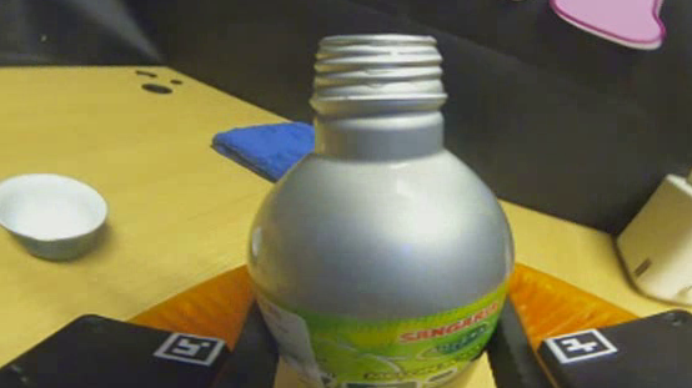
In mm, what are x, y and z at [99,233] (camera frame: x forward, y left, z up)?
(237, 187, -44)

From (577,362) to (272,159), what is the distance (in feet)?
1.22

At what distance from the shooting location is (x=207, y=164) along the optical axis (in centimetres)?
38.8

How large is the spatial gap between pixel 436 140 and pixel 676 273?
0.42 m

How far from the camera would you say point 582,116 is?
1.312 ft

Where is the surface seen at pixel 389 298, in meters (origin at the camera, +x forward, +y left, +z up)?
(0.079, -0.009, -0.026)

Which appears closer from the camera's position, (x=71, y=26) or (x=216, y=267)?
(x=216, y=267)

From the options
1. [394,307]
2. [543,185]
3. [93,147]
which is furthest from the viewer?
[543,185]

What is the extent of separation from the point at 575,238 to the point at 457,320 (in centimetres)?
49.5

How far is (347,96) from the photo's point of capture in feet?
0.27

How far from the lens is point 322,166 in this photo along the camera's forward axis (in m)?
0.09

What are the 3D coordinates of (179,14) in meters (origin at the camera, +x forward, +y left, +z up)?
(0.535, 0.300, 0.334)

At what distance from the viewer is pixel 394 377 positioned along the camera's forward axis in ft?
0.30

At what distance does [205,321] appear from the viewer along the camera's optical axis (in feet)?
0.33

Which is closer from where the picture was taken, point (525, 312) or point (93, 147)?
point (525, 312)

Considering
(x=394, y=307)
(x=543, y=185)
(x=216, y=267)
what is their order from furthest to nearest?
(x=543, y=185) > (x=216, y=267) > (x=394, y=307)

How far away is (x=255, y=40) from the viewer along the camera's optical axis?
517 mm

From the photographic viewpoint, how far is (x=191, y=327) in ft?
0.31

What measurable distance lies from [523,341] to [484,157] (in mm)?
439

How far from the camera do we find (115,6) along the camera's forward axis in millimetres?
494

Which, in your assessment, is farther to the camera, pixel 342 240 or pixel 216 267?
pixel 216 267

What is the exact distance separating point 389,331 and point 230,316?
49 millimetres

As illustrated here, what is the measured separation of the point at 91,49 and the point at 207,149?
0.43 m
